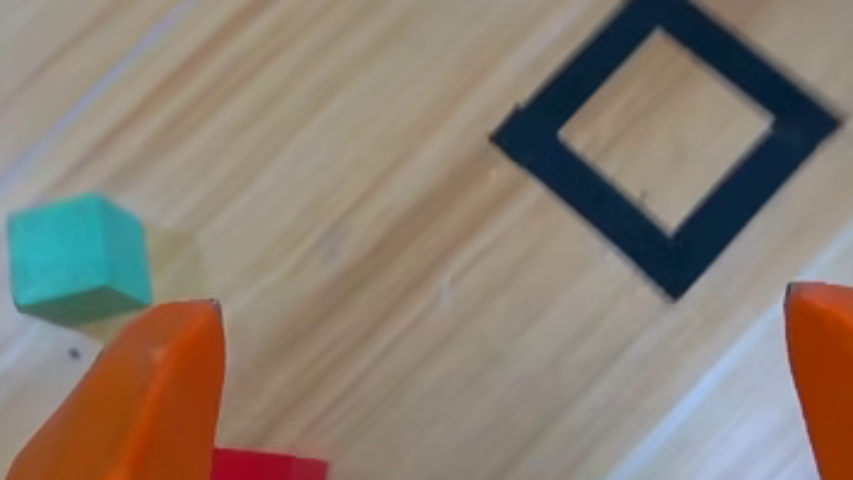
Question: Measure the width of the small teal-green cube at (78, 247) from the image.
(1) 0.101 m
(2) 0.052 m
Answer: (2)

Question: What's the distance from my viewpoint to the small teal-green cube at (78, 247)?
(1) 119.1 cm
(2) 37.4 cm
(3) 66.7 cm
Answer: (2)

